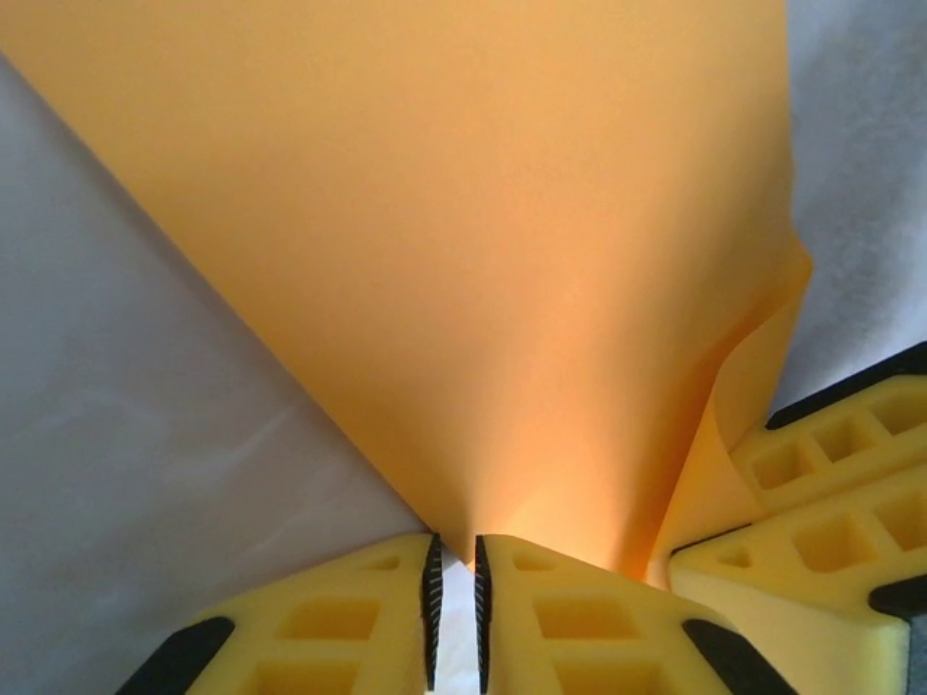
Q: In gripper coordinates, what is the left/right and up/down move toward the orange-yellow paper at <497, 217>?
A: Move 0.01 meters right and 0.05 meters up.
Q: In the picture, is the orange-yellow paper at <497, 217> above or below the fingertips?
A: The orange-yellow paper at <497, 217> appears above the fingertips in the picture.
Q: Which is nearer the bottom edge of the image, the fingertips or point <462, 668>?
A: Point <462, 668> is closer to the bottom edge than the fingertips.
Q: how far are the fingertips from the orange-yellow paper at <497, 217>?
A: I estimate 0.06 meters.
